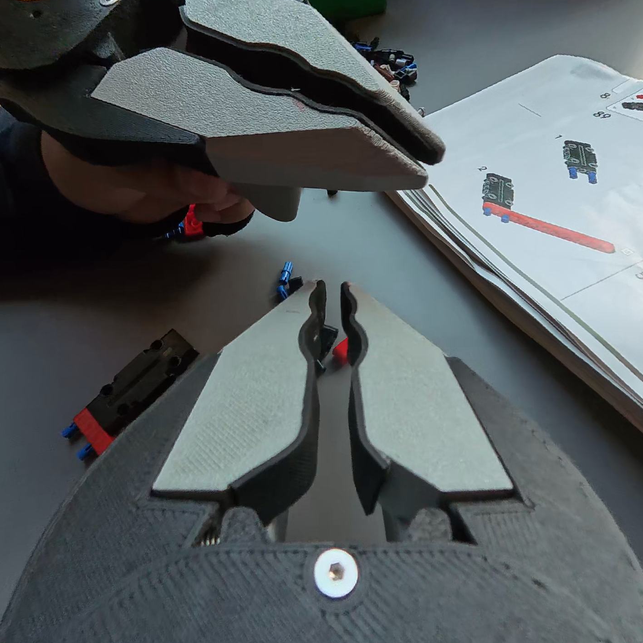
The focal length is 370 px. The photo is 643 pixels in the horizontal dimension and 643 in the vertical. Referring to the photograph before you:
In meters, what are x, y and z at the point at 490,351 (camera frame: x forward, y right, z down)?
(0.175, 0.082, 0.015)

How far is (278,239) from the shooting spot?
9.28 inches

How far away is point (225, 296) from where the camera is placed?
219 millimetres

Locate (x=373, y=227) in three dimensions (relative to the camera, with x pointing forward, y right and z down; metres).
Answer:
(0.228, 0.033, -0.059)

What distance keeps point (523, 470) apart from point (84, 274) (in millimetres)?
272

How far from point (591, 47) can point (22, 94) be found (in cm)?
37.7

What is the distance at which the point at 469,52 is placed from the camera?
0.304 m

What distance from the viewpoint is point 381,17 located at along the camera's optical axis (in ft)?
1.170

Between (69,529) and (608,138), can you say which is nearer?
(69,529)

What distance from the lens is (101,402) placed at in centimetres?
18.9

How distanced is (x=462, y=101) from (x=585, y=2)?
17.7cm

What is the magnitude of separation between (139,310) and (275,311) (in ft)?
0.476

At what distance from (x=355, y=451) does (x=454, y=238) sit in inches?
5.78

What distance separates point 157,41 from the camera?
0.135 meters

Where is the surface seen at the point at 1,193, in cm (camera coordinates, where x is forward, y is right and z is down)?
(21.1, -17.7, -7.1)

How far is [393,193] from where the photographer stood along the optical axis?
9.06 inches

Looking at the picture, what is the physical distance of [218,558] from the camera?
0.052 m

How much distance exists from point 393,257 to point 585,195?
0.107 m

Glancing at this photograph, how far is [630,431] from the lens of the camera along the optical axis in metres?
0.147
